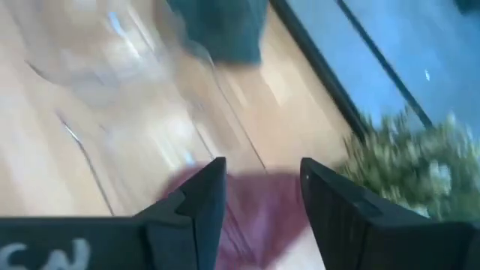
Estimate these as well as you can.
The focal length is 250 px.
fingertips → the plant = 18.3 cm
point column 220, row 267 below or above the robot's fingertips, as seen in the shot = below
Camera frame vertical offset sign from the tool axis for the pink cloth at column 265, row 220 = down
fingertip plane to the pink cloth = 4.4 cm
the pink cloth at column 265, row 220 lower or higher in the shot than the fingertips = lower
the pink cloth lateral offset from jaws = right: 0.9 cm
